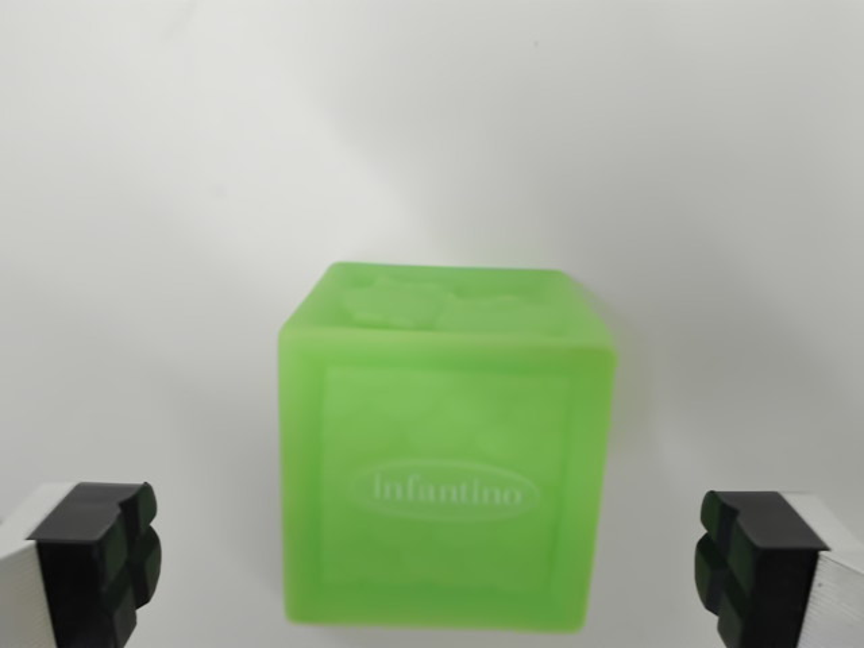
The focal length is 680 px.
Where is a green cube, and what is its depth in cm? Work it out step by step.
Position in the image: (446, 392)
Edge pixels: (283, 441), (604, 452)
Size in the image = √((604 - 283)² + (452 - 441)²) = 321 px
Real size ≈ 5.3 cm
Depth = focal length × real size / size in the image = 680 × 5.3 / 321 = 11.2 cm
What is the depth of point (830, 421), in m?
0.168
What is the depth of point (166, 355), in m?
0.164
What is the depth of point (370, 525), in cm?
11.7
